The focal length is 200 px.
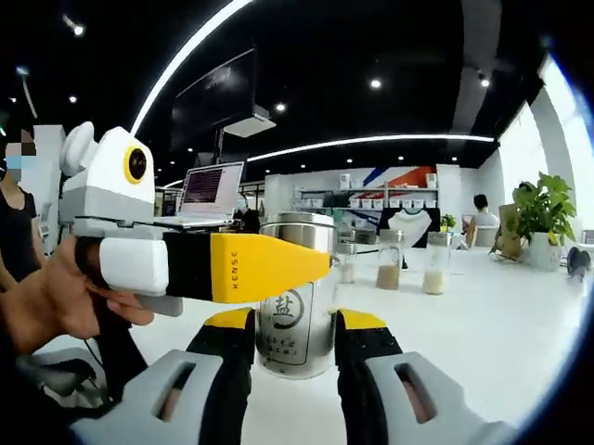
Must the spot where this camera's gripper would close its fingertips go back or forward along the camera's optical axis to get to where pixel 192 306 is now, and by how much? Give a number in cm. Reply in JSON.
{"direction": "forward", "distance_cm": 11.7}

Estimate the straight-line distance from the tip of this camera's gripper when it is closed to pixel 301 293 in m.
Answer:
0.048

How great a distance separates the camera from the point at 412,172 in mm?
4523

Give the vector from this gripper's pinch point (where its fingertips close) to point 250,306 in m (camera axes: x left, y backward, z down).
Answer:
(0.080, -0.149, 0.074)

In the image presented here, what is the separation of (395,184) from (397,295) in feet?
17.295

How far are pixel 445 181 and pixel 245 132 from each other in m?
4.795

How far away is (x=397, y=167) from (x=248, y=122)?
409.1 centimetres

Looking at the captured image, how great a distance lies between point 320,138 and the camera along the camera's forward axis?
14.699ft

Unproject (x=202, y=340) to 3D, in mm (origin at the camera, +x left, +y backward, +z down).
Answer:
(39, -66, 51)

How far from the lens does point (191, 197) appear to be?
80.1cm

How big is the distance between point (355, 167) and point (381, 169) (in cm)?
77.4

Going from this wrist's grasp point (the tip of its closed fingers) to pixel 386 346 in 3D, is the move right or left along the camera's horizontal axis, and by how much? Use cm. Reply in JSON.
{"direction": "right", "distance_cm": 2.8}

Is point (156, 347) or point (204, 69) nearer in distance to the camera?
point (156, 347)

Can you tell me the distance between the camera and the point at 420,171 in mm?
4377

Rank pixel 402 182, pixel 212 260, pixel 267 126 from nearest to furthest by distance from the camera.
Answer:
1. pixel 212 260
2. pixel 267 126
3. pixel 402 182

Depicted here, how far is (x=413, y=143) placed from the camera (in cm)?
416.5

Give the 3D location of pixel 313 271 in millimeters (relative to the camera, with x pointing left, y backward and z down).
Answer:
(-7, -78, 20)

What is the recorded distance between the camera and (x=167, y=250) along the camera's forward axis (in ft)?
0.208

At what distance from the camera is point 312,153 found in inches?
218.76

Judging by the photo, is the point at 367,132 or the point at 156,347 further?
the point at 367,132

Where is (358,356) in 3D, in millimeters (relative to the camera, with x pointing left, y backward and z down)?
(-25, -62, 54)

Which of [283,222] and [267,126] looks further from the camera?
[267,126]

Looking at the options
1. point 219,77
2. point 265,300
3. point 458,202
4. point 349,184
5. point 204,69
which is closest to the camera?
point 265,300

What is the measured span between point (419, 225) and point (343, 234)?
10.390 feet

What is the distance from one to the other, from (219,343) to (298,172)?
620.7cm

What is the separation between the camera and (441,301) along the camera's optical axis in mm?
255

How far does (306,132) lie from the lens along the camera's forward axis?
4.200 meters
